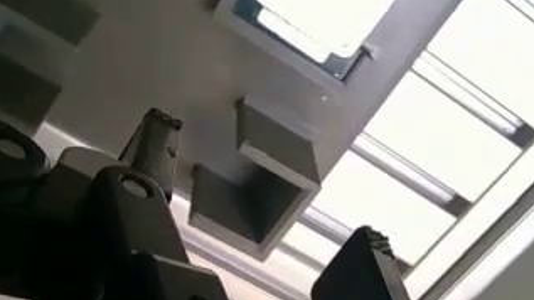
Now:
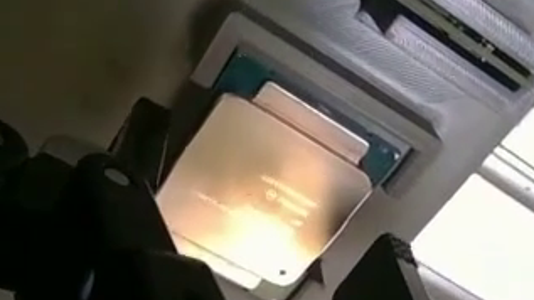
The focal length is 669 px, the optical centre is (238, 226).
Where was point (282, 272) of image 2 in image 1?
[344, 44]
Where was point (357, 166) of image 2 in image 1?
out of view
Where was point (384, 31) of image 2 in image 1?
out of view
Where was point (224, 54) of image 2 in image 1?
out of view
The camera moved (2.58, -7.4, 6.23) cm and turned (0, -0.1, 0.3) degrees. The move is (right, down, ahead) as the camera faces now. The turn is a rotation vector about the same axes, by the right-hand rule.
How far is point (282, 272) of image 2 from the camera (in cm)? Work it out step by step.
Match in image 1: (344, 44)
Lens distortion: small
With the camera's turn undone = (344, 44) rotated by (0, 0.1, -0.3) degrees = (344, 43)
Parallax in y = 43 - 272 = -229 px
Pixels from centre = 43 - 226 = -183 px
Depth = (focal length * move down - pixels from centre * move ahead) / parallax = (669 * (-7.4) - (-183) * 6.23) / (-229) = (-4950.6 - (-1140.09)) / (-229) = -3810.51 / (-229) = 16.6 cm
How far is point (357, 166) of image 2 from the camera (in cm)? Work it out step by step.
Match in image 1: out of view, so can't triangulate
Depth by eye ~ 15.2 cm
